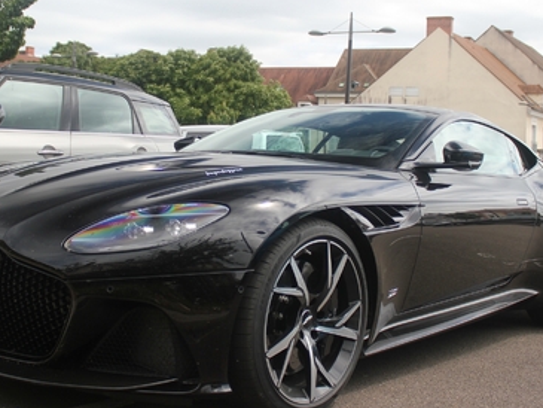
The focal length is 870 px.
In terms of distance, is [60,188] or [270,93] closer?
[60,188]

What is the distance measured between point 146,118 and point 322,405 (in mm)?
4901

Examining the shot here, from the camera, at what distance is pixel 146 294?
2983mm

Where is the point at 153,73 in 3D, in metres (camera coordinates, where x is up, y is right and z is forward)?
(9.45, -8.53, 62.58)

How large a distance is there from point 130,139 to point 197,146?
9.05 feet

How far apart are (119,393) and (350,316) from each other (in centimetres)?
107

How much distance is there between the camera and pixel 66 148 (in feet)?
22.6

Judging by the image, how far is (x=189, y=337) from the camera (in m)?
3.04

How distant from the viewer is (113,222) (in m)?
3.10

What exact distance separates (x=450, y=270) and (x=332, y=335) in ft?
3.11

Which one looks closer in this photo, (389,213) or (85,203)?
(85,203)

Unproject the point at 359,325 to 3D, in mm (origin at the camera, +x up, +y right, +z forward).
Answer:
(-506, 366, 3669)

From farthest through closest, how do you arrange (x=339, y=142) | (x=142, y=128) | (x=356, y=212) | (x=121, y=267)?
(x=142, y=128) → (x=339, y=142) → (x=356, y=212) → (x=121, y=267)

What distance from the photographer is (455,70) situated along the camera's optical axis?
210 feet

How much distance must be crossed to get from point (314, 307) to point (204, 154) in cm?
119

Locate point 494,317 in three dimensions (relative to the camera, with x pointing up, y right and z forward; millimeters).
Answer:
(-771, 1514, 5981)

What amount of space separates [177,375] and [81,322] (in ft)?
1.26

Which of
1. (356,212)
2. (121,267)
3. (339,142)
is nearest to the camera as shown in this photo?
(121,267)

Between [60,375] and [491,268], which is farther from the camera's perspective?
[491,268]

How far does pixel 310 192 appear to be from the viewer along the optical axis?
351 cm

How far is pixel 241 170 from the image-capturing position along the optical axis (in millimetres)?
3644

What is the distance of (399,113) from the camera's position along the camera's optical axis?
4810 mm

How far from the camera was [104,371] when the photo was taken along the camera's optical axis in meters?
3.03
